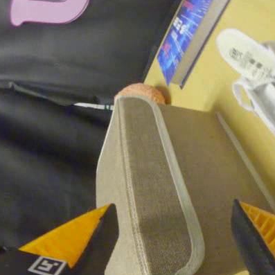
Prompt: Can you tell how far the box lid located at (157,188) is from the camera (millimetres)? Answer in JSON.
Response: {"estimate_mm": 200}

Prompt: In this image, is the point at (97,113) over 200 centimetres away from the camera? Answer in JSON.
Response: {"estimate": false}

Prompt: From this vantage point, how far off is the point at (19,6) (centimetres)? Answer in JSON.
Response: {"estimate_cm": 65.0}

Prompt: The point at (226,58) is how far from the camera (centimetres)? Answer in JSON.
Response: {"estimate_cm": 20.7}

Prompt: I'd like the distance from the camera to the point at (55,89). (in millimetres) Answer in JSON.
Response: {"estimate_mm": 973}

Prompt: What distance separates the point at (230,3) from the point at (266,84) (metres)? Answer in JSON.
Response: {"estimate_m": 0.306}

